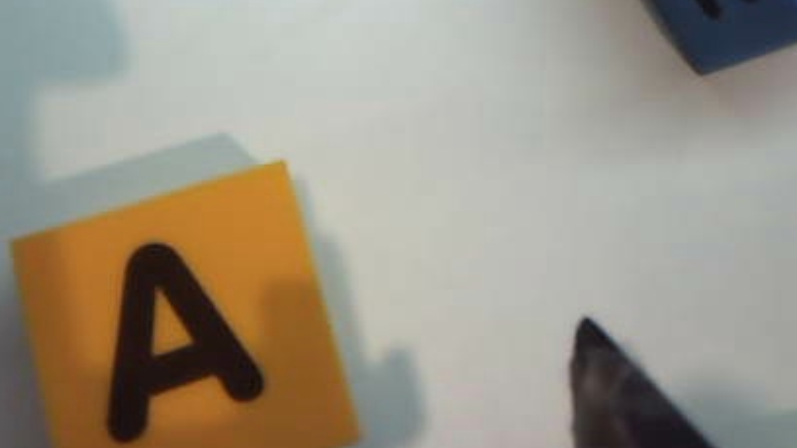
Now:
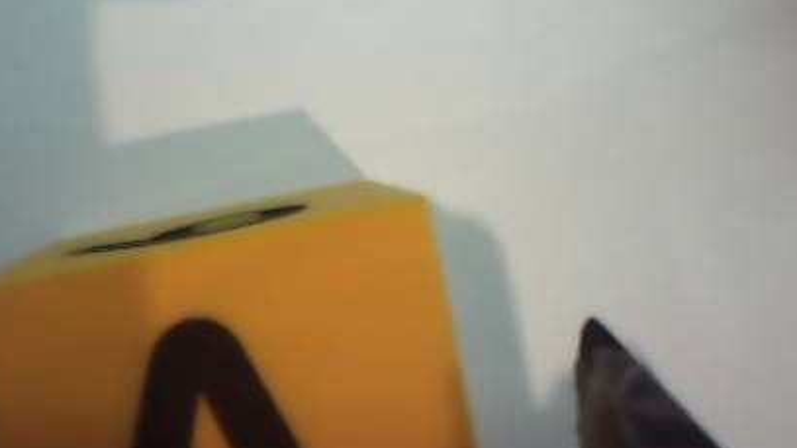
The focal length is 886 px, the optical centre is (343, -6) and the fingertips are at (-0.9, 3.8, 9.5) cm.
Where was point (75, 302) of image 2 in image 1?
[78, 240]
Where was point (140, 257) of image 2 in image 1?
[116, 212]
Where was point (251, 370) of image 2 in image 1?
[186, 270]
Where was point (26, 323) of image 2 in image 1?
[50, 255]
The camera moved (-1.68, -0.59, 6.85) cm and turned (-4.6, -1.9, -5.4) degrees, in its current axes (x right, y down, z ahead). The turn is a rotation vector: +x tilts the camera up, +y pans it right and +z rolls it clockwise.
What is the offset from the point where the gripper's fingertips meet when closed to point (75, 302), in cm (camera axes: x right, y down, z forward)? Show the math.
In image 1: (78, 240)
Lens distortion: small
With the camera's turn undone = (78, 240) rotated by (4.6, 1.9, 5.4) degrees = (96, 139)
Shift in y = 139 - 302 = -163 px
Pixels from centre = 139 - (-6) = 145 px
Depth = (focal length · move down - pixels from centre · move ahead) / shift = (886 · (-0.59) - 145 · 6.85) / (-163) = (-522.74 - 993.25) / (-163) = -1515.99 / (-163) = 9.3 cm
Right of the camera = (x - centre x) · depth / focal length = (75 - 343) · 9.3 / 886 = -2.8 cm
Down from the camera = (y - centre y) · depth / focal length = (302 - (-6)) · 9.3 / 886 = 3.2 cm
From the fingertips = (right, down, depth) - fingertips = (-2.8, 3.2, 9.3) - (-0.9, 3.8, 9.5) = (-1.9, -0.6, -0.2) cm
Between the fingers? yes
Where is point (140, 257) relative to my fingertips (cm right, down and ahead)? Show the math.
In image 1: (116, 212)
Lens distortion: small
With the camera's turn undone = (116, 212) rotated by (4.6, 1.9, 5.4) degrees = (135, 116)
Shift in y = 116 - 257 = -141 px
Pixels from centre = 116 - (-6) = 122 px
Depth = (focal length · move down - pixels from centre · move ahead) / shift = (886 · (-0.59) - 122 · 6.85) / (-141) = (-522.74 - 835.7) / (-141) = -1358.44 / (-141) = 9.6 cm
Right of the camera = (x - centre x) · depth / focal length = (140 - 343) · 9.6 / 886 = -2.2 cm
Down from the camera = (y - centre y) · depth / focal length = (257 - (-6)) · 9.6 / 886 = 2.8 cm
From the fingertips = (right, down, depth) - fingertips = (-2.2, 2.8, 9.6) - (-0.9, 3.8, 9.5) = (-1.3, -1.0, 0.1) cm
Between the fingers? maybe
